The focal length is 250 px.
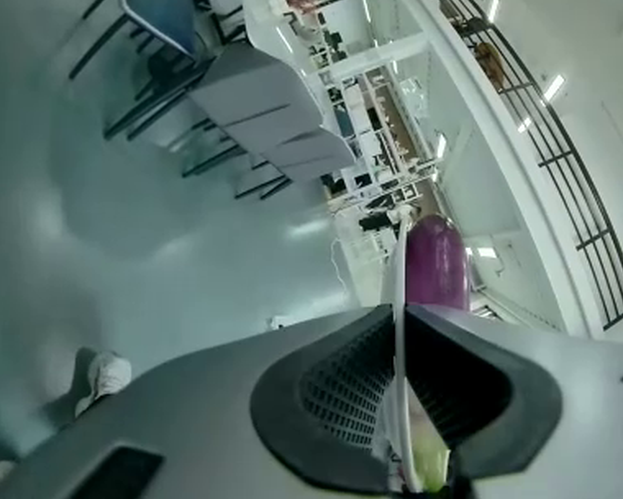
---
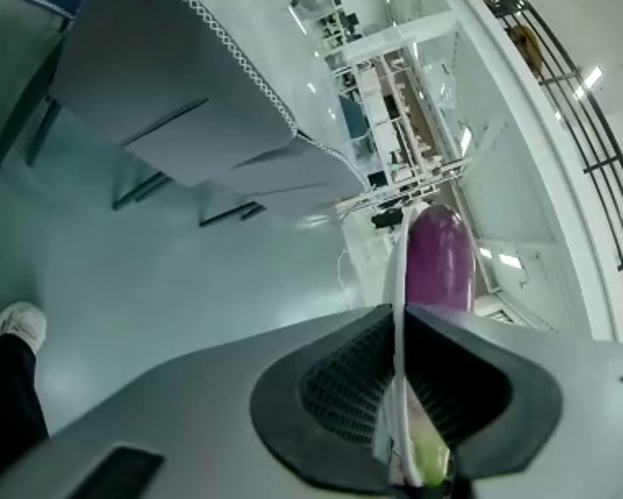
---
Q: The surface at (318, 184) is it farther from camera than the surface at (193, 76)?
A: Yes
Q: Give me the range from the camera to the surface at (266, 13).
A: Roughly 59 cm
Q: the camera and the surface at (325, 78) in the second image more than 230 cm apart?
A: No
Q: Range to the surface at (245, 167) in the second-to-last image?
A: Roughly 201 cm
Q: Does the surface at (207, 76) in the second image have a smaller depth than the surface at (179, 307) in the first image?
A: Yes
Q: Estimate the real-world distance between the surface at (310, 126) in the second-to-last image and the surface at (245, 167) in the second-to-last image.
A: Roughly 117 cm
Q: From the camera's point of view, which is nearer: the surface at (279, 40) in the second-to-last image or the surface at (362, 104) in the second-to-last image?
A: The surface at (279, 40) in the second-to-last image
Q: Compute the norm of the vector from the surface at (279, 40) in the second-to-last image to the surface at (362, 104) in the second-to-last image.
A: Roughly 312 cm
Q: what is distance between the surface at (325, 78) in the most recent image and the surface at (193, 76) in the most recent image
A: Roughly 102 cm
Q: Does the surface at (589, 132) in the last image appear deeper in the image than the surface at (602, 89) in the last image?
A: No
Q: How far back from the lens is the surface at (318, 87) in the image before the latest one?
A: Roughly 153 cm
